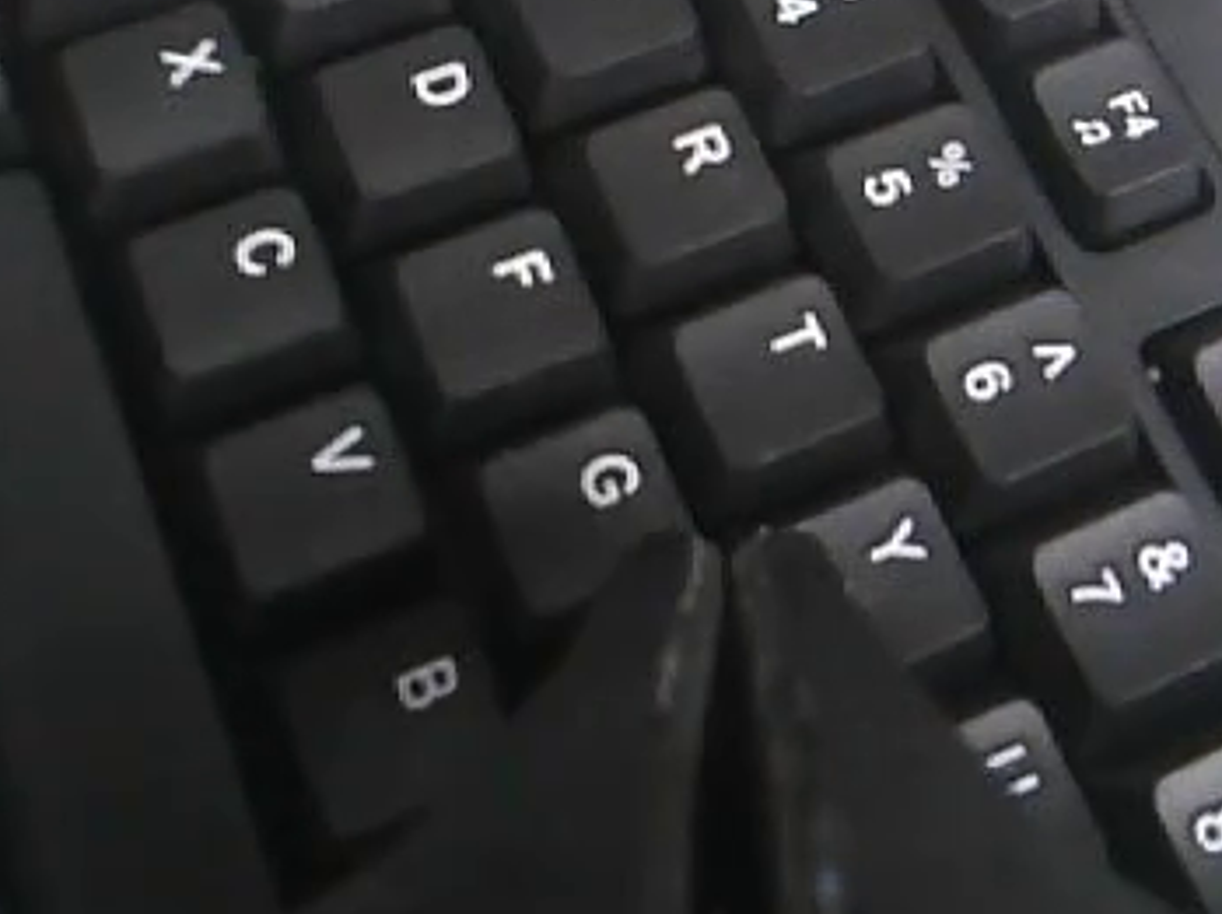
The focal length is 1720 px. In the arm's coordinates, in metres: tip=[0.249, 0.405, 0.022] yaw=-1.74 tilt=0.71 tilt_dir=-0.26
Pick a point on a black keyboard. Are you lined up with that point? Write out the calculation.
Black keyboard: at (341, 64)
Going straight down, the gripper lands at: (706, 762)
Error right in the image ≈ -0.033 m
Error up in the image ≈ 0.057 m
Image right, in the arm's axes = (cos(yaw), sin(yaw)) = (cos(-1.74), sin(-1.74)) = (-0.168, -0.986)
Image up, in the arm's axes = (-sin(yaw), cos(yaw)) = (0.986, -0.168)
Move = error right × image right + error up × image up = -0.033 × (-0.168, -0.986) + 0.057 × (0.986, -0.168) = (0.062, 0.023) m
New position = tip + move = (0.249, 0.405) + (0.062, 0.023) = (0.311, 0.428) m
Distance to move = √(0.062² + 0.023²) = 0.066 m
Lined up (within 0.02 m)? 0.066 ≥ 0.02, so no
